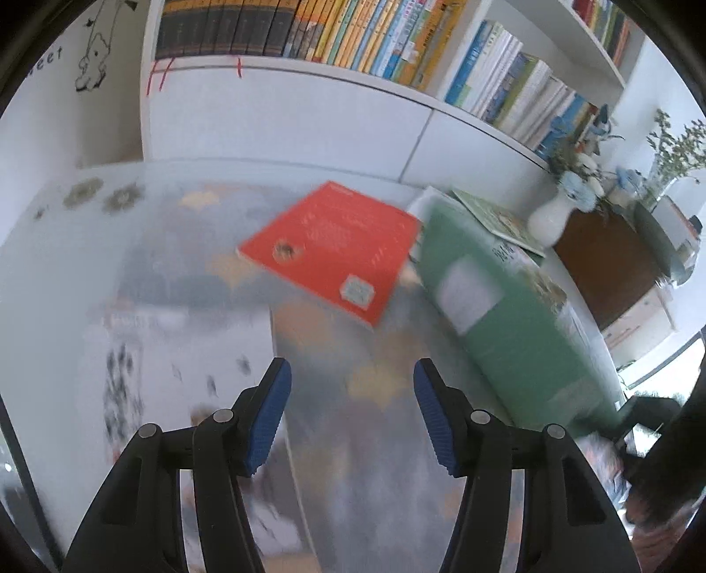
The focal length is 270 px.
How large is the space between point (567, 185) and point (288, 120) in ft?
1.901

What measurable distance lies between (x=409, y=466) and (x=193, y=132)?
53.1cm

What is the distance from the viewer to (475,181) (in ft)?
1.707

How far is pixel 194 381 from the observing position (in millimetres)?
158

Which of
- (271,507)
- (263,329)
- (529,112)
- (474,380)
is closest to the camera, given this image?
(271,507)

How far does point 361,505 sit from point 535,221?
672mm

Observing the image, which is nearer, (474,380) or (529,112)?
(474,380)

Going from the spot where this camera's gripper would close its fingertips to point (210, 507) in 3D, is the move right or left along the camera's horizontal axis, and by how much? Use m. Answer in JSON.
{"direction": "left", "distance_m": 0.032}

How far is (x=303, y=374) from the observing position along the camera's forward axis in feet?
0.707

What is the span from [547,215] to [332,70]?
55.8 centimetres

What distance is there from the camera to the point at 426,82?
366 mm

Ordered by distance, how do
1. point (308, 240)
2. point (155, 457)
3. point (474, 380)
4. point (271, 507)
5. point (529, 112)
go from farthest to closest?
point (529, 112) → point (308, 240) → point (474, 380) → point (271, 507) → point (155, 457)

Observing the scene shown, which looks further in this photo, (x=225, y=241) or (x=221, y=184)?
(x=221, y=184)

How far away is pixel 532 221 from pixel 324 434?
65.4 cm

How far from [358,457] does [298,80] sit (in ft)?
1.551

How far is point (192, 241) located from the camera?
0.863ft

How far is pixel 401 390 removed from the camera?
23.4 centimetres

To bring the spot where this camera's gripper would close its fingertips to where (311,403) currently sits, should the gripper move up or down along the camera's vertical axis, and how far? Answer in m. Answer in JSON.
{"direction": "down", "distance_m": 0.053}

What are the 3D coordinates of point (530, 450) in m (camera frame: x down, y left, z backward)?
(0.048, -0.055, -0.059)

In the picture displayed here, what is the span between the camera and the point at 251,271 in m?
0.261

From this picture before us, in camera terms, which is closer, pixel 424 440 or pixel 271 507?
pixel 271 507

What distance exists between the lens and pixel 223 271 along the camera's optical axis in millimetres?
251

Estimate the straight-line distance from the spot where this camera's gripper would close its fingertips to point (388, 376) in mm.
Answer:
121

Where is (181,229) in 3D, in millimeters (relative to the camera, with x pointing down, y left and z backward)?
(-77, 199, -270)

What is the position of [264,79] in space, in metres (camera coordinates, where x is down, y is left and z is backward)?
(-0.319, 0.128, -0.295)

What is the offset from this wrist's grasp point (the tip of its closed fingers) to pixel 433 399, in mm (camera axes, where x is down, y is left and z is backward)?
(3, -30, 41)

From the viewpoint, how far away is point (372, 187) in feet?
1.473
